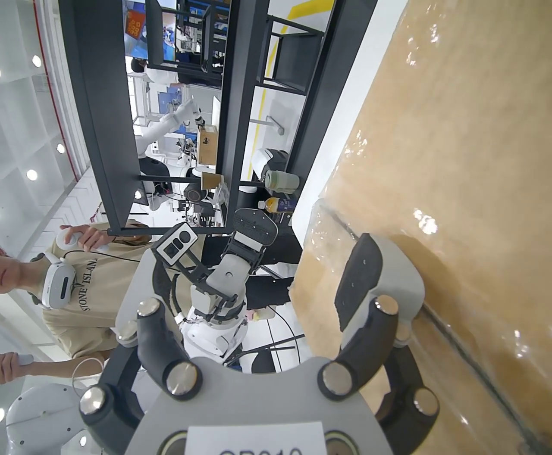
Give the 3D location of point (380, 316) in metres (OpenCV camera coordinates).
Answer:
(0.036, 0.031, 0.068)

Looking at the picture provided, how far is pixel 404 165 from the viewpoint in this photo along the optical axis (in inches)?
3.86

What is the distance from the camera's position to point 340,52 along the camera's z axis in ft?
2.192

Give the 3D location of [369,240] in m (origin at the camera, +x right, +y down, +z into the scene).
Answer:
(0.044, 0.008, 0.094)

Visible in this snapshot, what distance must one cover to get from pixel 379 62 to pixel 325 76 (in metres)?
0.557

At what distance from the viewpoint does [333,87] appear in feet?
2.337

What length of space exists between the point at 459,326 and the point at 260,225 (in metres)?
0.201

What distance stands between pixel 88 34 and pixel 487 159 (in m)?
0.629

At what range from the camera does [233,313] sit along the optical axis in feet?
0.987

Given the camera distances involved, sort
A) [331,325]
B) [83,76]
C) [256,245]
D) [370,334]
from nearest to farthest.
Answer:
[370,334] → [331,325] → [256,245] → [83,76]

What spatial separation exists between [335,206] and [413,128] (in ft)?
0.215

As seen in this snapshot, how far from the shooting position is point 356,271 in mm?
90

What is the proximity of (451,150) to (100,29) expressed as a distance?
67.9cm

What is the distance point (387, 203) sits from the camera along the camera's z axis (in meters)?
0.108

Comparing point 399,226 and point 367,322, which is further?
point 399,226

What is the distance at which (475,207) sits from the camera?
0.236 feet

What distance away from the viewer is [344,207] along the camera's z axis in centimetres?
13.8

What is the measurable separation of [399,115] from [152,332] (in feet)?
0.455

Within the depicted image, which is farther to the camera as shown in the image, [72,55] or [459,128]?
[72,55]

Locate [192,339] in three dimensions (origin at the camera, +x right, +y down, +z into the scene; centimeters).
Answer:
(-13.4, 19.4, 34.5)

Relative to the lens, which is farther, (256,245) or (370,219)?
(256,245)

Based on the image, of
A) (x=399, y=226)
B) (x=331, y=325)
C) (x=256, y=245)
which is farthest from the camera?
(x=256, y=245)

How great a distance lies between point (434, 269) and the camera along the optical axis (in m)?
0.087
